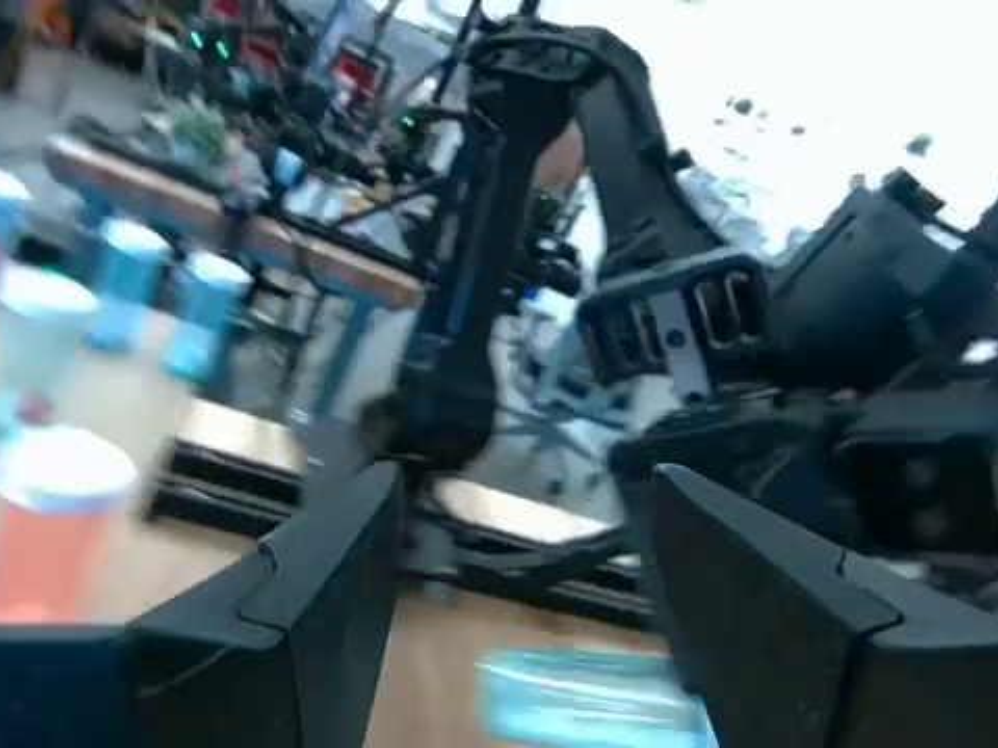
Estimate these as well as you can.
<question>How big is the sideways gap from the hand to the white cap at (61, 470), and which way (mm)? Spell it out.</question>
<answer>one hundred eight millimetres left</answer>
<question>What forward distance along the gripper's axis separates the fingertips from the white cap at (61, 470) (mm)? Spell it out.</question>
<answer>forty-three millimetres</answer>
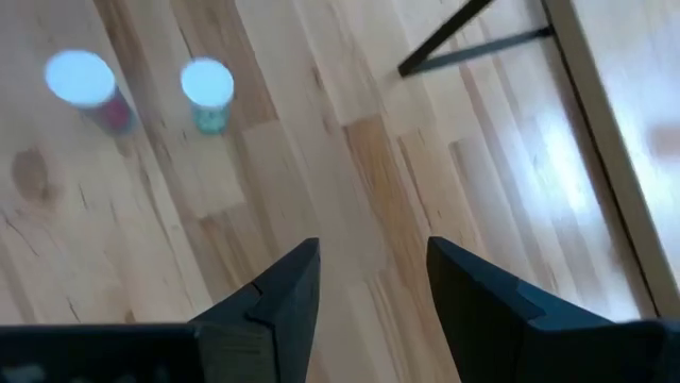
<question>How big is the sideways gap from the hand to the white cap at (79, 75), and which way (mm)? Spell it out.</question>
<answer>one hundred thirty-eight millimetres left</answer>
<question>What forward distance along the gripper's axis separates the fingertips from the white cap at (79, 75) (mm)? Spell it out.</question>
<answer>seventy-four millimetres</answer>
